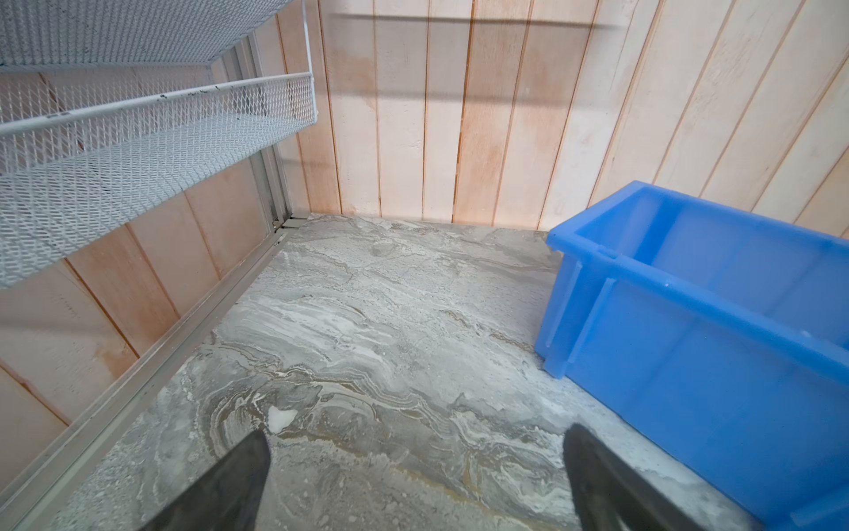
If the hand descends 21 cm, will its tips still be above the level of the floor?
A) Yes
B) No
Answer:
B)
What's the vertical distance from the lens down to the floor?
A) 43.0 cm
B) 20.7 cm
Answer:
B)
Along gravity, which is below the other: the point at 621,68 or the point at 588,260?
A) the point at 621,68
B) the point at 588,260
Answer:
B)
